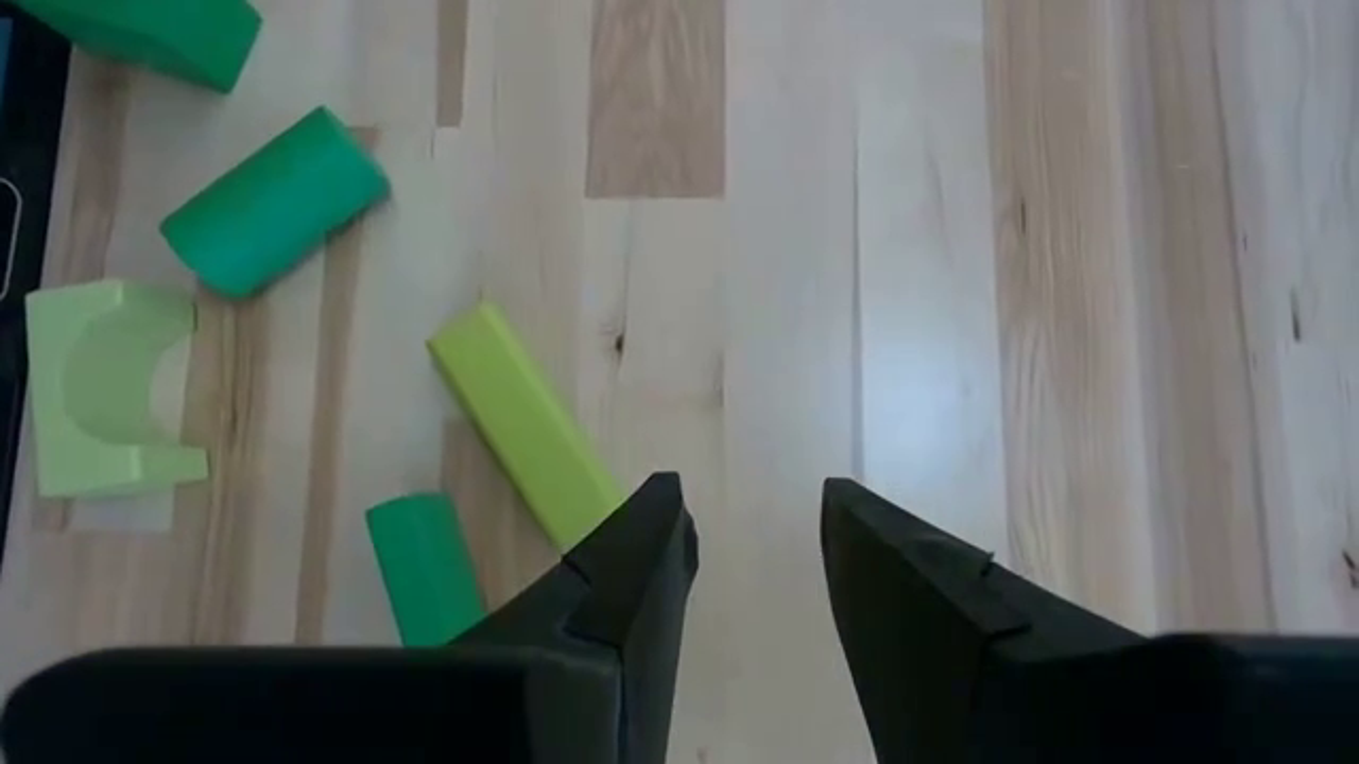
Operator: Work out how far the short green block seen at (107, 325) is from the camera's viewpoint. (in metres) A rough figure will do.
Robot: 0.20 m
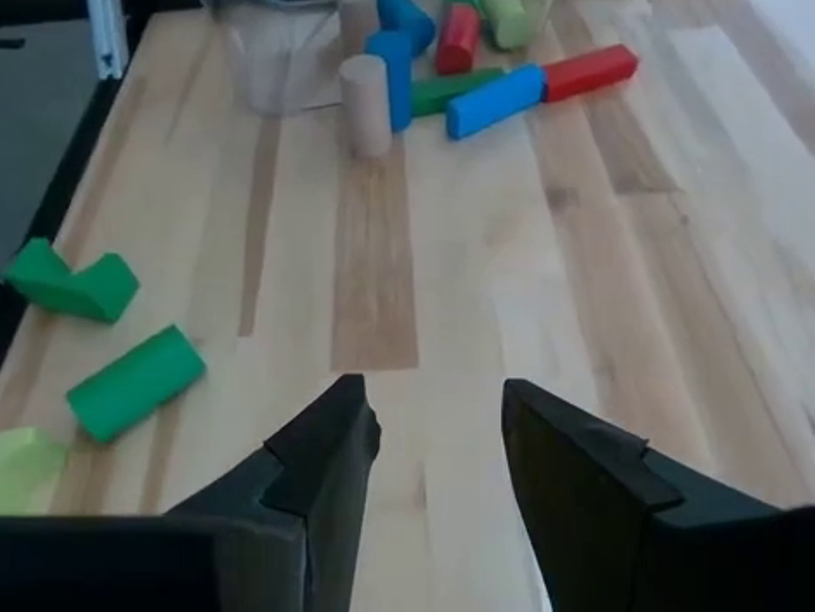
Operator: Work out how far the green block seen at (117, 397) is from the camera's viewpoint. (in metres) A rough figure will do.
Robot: 0.27 m
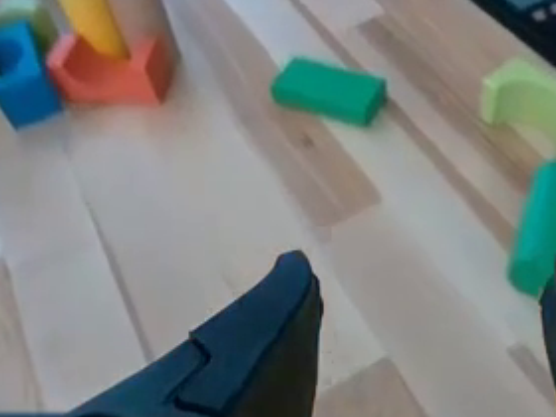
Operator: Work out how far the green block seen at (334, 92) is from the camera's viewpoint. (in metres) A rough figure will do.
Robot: 0.36 m
